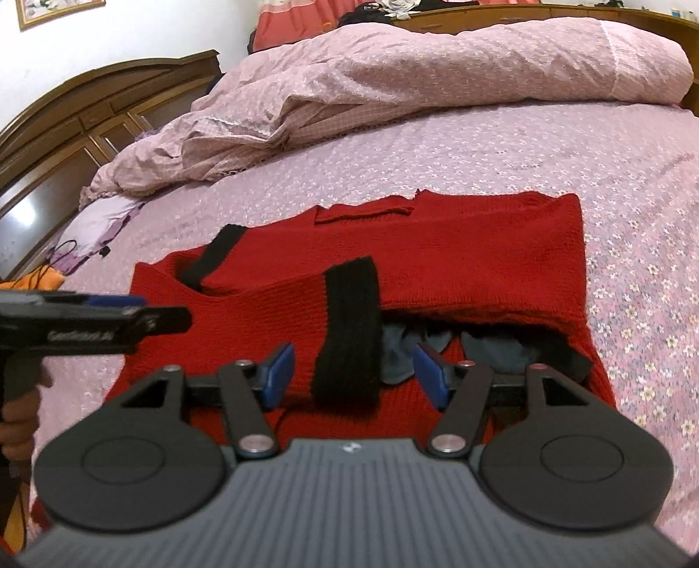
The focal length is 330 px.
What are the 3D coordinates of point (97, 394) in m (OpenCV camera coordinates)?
(-0.288, 0.130, 0.278)

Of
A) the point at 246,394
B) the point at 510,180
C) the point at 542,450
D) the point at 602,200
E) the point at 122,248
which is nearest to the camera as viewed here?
the point at 542,450

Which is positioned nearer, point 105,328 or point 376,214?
point 105,328

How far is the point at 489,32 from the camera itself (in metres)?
0.520

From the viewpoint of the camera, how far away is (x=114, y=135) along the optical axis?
3.666 ft

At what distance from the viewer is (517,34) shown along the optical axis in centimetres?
48.9

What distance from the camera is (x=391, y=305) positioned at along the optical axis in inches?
8.89

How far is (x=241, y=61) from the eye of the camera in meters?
1.165

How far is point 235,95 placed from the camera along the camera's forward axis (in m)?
0.717

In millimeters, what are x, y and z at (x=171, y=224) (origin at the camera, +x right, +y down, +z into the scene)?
(-376, -122, 612)

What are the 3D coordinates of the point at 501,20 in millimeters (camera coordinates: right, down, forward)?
(1023, -1755, 1487)

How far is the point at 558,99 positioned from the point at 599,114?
0.109 meters

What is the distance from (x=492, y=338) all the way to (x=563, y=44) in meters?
0.702

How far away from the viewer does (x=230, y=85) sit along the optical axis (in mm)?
1120

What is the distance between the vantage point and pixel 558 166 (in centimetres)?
34.0

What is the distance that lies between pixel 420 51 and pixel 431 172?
32.8 cm

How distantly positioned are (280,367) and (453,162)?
41.7 centimetres

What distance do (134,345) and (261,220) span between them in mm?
352

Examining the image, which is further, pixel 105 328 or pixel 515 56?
pixel 515 56

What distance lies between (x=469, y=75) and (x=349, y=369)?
0.611m

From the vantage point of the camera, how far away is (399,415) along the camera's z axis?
18.7 cm

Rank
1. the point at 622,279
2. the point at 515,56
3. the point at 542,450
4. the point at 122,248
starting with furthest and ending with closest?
the point at 122,248 > the point at 515,56 > the point at 622,279 > the point at 542,450

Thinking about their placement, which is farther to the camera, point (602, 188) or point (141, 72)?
point (141, 72)
